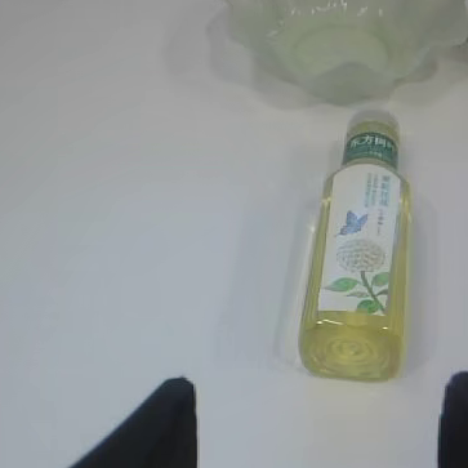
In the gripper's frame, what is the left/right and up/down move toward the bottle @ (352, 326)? right: 2.1cm, down: 8.7cm
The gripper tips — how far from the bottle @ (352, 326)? approx 22.2cm
